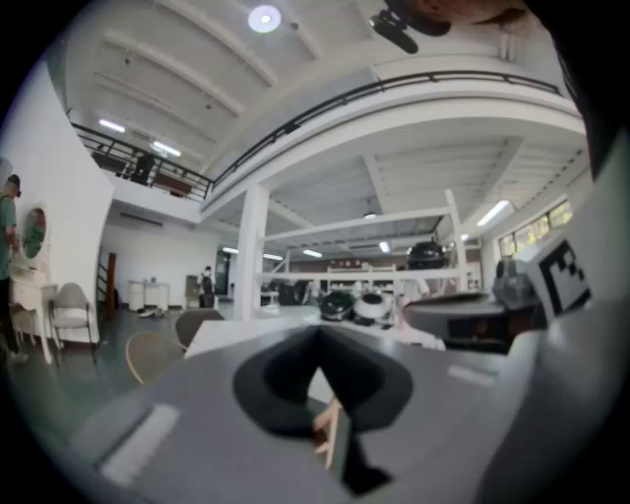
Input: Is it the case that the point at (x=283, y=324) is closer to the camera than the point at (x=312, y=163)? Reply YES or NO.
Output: YES
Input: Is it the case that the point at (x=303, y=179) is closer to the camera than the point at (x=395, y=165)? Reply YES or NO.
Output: NO
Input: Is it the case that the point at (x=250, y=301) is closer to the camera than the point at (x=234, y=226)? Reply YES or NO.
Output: YES
